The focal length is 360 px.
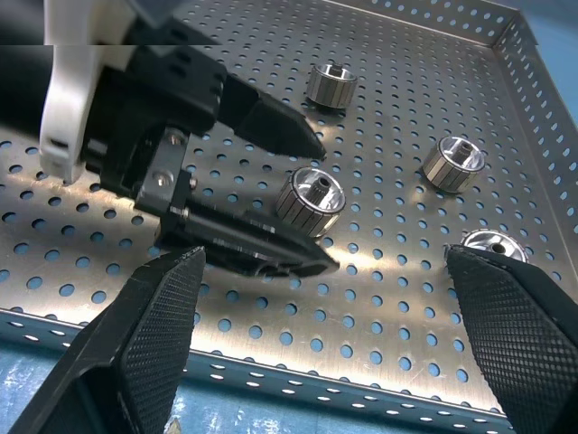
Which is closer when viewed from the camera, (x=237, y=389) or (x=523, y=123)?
(x=237, y=389)

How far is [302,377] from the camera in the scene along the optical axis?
161mm

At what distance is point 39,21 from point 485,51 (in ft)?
1.541

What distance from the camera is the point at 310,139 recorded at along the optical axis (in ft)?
0.703

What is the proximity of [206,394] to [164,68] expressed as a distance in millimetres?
142

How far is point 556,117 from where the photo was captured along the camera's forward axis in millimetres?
317

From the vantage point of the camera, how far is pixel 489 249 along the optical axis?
0.728ft

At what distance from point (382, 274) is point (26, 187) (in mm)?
204

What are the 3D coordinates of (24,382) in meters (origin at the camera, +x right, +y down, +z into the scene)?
(-0.117, 0.076, 0.161)

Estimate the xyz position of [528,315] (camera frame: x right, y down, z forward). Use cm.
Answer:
(4.8, 2.0, 6.9)

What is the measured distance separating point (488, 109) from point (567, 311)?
0.343m

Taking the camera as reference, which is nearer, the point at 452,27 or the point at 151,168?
the point at 151,168

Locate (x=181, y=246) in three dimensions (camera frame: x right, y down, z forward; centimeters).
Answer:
(-3.9, 1.2, 13.7)

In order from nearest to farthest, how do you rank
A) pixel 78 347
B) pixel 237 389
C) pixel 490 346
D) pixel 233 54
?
pixel 78 347 → pixel 490 346 → pixel 237 389 → pixel 233 54

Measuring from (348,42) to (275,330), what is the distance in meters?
0.314

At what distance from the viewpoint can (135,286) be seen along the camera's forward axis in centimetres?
7.4

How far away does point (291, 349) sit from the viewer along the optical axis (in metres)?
0.173

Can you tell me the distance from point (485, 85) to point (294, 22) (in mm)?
213

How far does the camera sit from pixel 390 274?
0.697 ft

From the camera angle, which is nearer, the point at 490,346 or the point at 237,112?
the point at 490,346

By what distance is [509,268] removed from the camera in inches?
3.07

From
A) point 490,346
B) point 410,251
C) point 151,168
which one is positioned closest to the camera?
point 490,346

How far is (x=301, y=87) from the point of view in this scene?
0.302 meters
